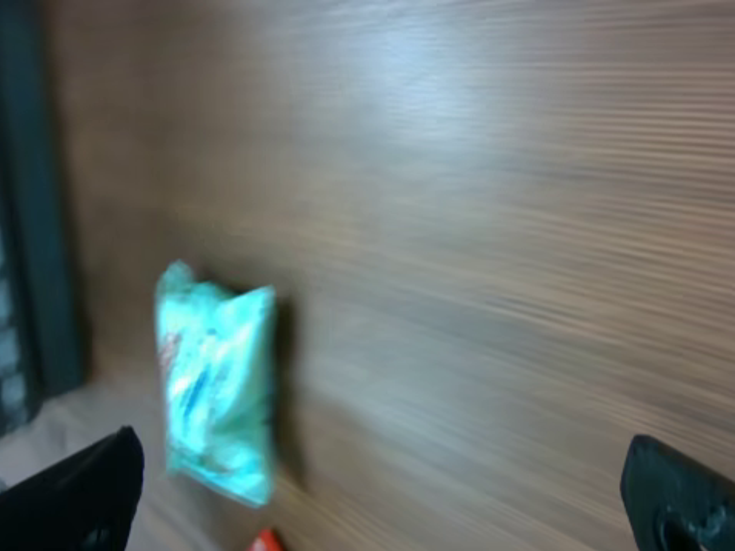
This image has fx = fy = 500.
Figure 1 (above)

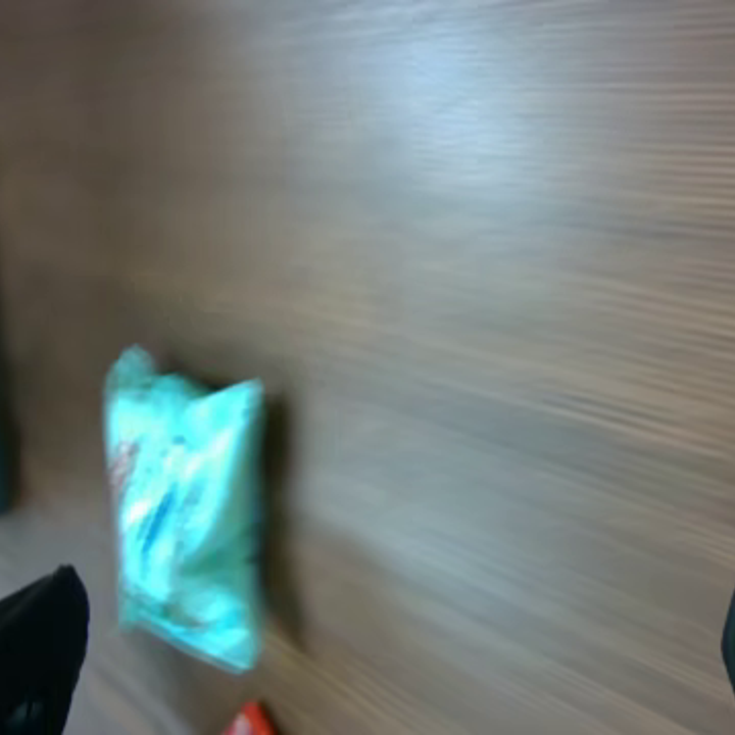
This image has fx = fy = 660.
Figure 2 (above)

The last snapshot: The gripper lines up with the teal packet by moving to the left.
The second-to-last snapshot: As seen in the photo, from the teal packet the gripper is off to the right.
